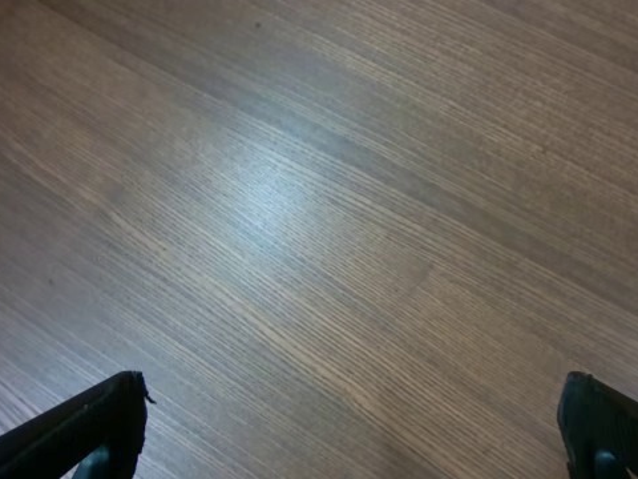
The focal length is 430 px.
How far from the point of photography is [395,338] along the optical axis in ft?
0.872

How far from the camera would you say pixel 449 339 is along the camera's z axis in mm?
260

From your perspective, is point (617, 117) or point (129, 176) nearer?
point (617, 117)

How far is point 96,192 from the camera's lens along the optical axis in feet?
1.032

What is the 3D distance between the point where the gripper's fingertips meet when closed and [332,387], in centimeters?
18.2

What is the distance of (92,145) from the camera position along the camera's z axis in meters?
0.321

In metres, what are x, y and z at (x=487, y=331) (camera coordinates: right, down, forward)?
(0.104, 0.057, 0.257)

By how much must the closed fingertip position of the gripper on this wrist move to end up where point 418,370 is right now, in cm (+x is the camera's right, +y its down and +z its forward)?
(5.4, 4.7, 16.6)

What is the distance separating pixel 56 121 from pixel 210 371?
0.701ft

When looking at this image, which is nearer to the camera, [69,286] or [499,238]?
[499,238]

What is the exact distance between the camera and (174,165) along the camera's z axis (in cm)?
30.8

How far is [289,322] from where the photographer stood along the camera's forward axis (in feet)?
0.913

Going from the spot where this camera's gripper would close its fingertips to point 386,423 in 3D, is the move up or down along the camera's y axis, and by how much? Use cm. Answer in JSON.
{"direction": "down", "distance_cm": 7.8}

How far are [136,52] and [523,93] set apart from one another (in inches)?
10.87

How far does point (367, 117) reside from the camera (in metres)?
0.290

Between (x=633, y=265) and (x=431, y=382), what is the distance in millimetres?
144

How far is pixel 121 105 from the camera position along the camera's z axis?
322 millimetres

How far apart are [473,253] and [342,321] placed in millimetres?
94

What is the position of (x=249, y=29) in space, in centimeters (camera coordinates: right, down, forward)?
(-5.0, -15.1, 31.5)

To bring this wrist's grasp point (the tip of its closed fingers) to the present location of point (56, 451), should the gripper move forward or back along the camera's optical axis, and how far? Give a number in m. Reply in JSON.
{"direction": "back", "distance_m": 0.023}

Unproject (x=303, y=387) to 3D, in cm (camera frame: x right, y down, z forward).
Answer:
(-0.9, 9.3, 27.1)

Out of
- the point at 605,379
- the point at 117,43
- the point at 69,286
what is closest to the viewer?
the point at 605,379

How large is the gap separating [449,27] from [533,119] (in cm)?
8.6

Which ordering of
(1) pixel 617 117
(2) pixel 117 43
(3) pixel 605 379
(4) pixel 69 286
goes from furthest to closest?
(2) pixel 117 43 > (4) pixel 69 286 > (1) pixel 617 117 > (3) pixel 605 379

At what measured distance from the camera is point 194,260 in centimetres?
29.5

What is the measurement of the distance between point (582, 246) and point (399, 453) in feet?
0.557

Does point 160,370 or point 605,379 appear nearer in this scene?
point 605,379
